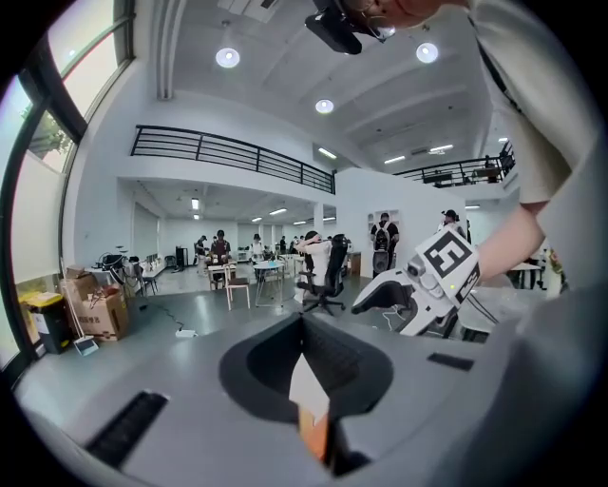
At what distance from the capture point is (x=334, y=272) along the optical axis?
5.984 ft

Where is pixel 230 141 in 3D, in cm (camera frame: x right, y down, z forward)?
(-186.2, -262.5, 300.6)

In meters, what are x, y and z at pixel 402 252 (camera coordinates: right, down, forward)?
(2.739, 0.265, 3.472)

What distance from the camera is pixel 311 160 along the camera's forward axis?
4.92 m

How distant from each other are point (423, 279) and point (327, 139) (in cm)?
665.2

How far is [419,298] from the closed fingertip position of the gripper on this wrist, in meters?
0.17

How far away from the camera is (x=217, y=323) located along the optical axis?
1.58 m

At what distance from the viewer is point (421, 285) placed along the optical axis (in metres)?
0.17

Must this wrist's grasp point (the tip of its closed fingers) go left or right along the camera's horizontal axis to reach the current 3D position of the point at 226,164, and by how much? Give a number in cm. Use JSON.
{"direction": "left", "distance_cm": 192.0}

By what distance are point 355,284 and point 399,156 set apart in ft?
26.14

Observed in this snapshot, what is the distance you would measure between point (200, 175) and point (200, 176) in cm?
2.5

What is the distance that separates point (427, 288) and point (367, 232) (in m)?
4.55

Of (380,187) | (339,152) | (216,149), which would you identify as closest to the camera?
(216,149)

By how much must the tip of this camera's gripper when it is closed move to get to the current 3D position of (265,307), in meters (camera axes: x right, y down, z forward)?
(-0.613, 1.005, 2.070)

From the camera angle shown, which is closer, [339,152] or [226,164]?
[226,164]

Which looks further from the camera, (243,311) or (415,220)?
(415,220)

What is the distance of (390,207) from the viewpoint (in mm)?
3714

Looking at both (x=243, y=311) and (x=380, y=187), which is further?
(x=380, y=187)

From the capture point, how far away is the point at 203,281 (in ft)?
14.04

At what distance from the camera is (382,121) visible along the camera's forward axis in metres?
4.53

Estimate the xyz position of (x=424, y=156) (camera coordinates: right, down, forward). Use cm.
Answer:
(683.1, -486.9, 587.4)

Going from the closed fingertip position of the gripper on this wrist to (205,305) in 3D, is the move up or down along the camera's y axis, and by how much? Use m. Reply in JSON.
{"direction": "down", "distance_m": 1.029}

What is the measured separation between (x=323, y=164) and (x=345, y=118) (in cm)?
251.7

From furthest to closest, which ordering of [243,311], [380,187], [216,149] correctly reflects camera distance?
[380,187]
[216,149]
[243,311]

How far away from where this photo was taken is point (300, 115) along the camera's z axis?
427.0 cm

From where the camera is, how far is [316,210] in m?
4.89

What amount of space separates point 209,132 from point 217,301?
3.94 meters
